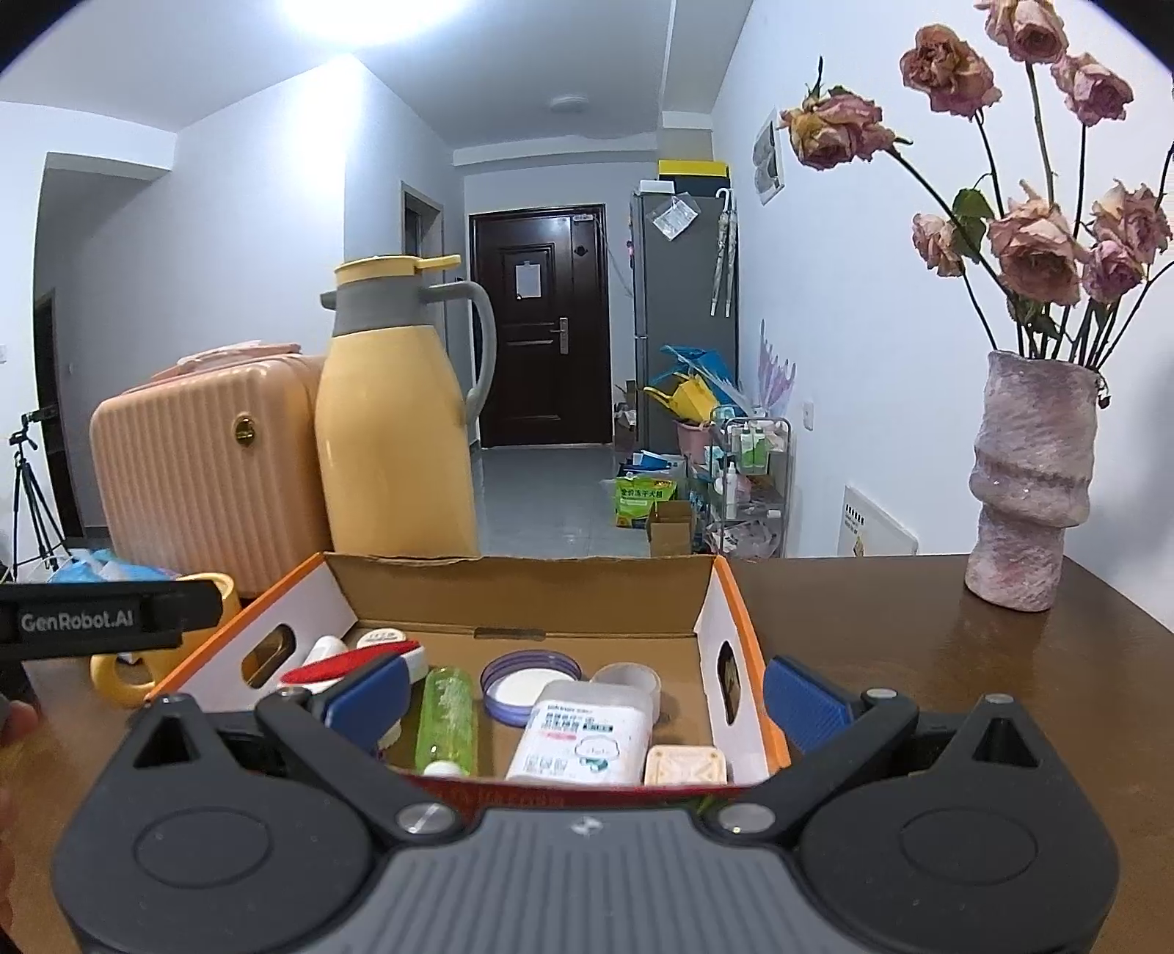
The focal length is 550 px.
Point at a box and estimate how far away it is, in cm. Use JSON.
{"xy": [670, 521], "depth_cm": 211.7}
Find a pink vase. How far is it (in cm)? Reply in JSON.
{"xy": [1033, 448], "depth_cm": 35.2}
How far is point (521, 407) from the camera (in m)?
4.51
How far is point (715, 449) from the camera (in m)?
2.19
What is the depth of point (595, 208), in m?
3.91
